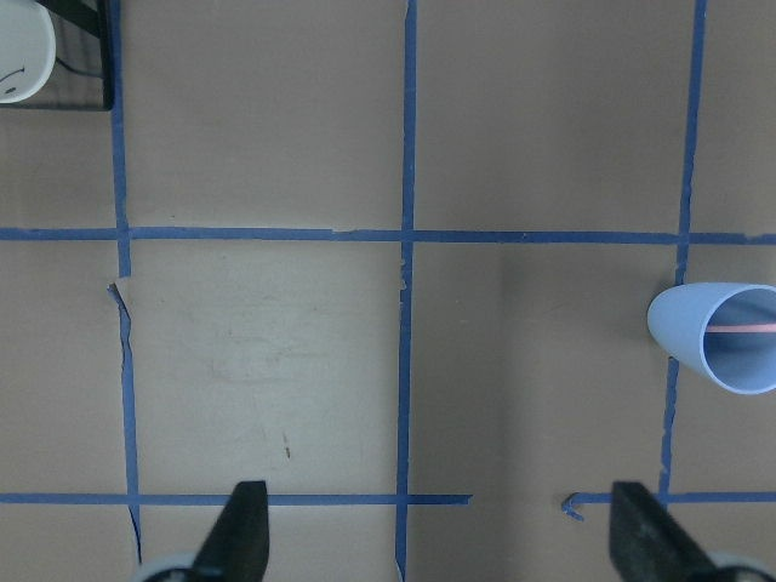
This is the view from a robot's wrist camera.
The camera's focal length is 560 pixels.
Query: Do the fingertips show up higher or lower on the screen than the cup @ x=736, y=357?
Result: lower
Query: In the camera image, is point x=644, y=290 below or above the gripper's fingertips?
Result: above
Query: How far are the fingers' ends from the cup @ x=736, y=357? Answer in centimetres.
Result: approximately 38.9 cm
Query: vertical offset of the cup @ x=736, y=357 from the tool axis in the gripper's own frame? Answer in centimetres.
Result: down 2.6 cm
